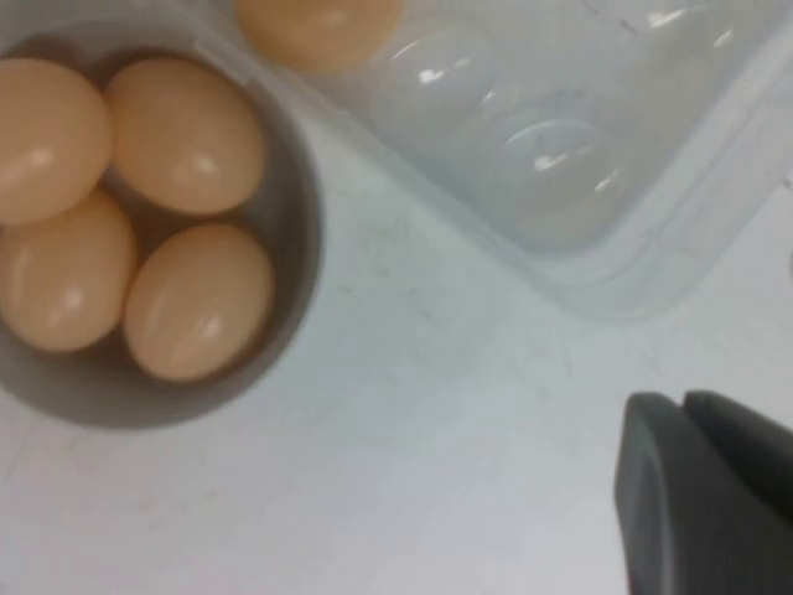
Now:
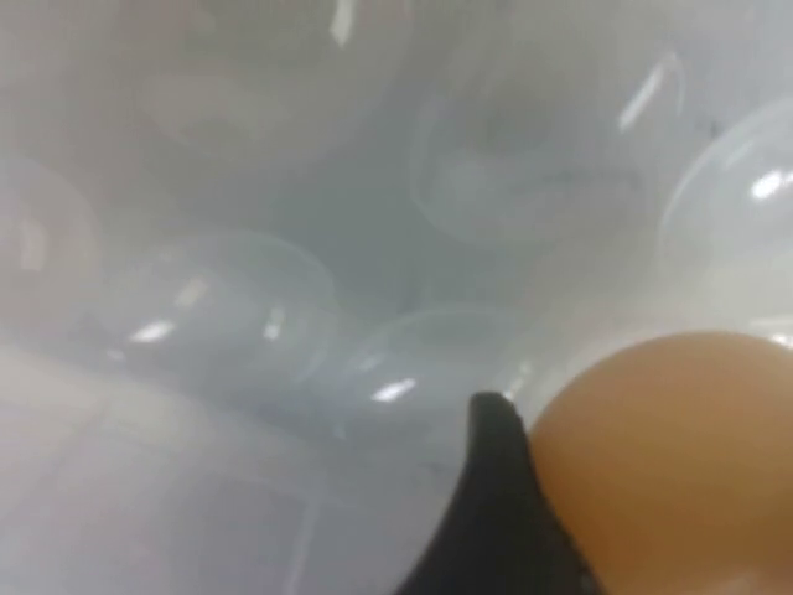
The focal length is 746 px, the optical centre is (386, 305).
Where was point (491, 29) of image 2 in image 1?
out of view
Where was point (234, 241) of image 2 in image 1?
out of view
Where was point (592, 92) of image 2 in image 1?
out of view
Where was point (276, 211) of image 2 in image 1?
out of view
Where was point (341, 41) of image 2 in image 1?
out of view
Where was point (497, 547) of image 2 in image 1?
on the gripper
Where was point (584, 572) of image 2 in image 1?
on the gripper
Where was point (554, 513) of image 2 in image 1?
on the gripper
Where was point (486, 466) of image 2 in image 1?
on the gripper
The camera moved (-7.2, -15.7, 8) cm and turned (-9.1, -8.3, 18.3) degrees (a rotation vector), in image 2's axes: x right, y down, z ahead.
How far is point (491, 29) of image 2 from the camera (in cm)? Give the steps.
In image 1: out of view, so can't triangulate
Estimated depth ~ 13.6 cm
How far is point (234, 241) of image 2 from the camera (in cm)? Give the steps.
In image 1: out of view, so can't triangulate
Estimated depth ~ 15.7 cm
